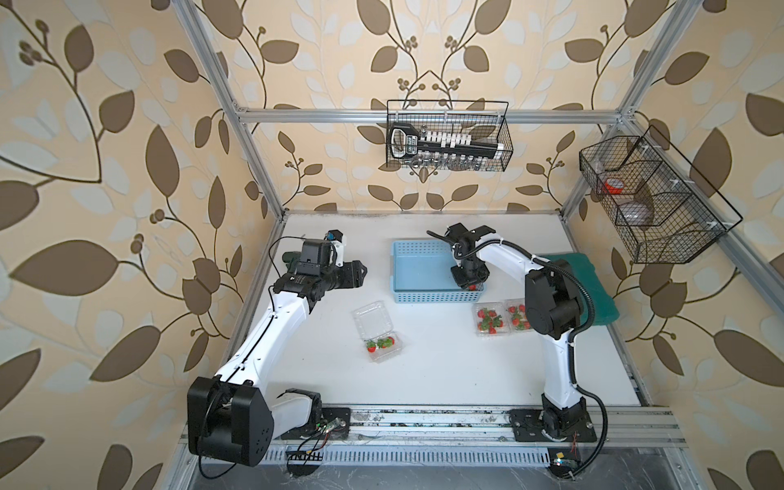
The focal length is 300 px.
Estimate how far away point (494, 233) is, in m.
0.734
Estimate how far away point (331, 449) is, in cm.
72.8
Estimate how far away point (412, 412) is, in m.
0.785
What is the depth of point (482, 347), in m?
0.899
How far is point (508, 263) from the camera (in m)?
0.648
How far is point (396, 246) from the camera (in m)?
1.045
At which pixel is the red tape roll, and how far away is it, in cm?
(612, 186), 82.9 cm
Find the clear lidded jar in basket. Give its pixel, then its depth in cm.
(626, 214), 73.6 cm
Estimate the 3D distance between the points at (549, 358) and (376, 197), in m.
0.849
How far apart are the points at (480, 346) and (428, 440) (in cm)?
29.0
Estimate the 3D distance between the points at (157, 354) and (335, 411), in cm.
42.7
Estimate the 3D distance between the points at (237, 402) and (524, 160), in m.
1.065
